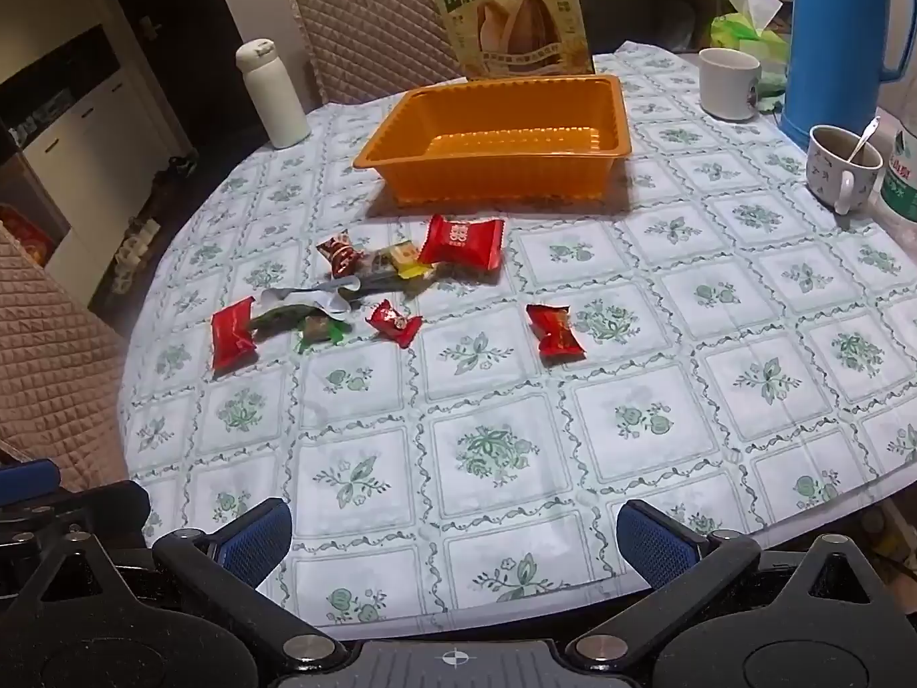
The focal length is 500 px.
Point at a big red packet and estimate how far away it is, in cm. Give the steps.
Location: (461, 244)
Endpoints: (426, 239), (501, 246)
Apparent size = √((501 − 426)² + (246 − 239)²) = 75 px
True size ≈ 6.5 cm
Distance from the camera = focal length × true size ÷ apparent size = 500 × 6.5 ÷ 75 = 43.3 cm
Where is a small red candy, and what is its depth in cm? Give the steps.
Location: (392, 321)
Endpoints: (374, 308), (415, 335)
Apparent size = √((415 − 374)² + (335 − 308)²) = 49 px
True size ≈ 4.0 cm
Distance from the camera = focal length × true size ÷ apparent size = 500 × 4.0 ÷ 49 = 40.8 cm
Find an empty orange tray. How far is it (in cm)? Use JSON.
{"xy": [617, 122], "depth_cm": 43.3}
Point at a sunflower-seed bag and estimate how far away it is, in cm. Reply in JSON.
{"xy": [511, 10], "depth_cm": 52.7}
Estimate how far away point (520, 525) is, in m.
0.297
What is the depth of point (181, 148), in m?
2.759
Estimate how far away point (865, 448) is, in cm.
26.1
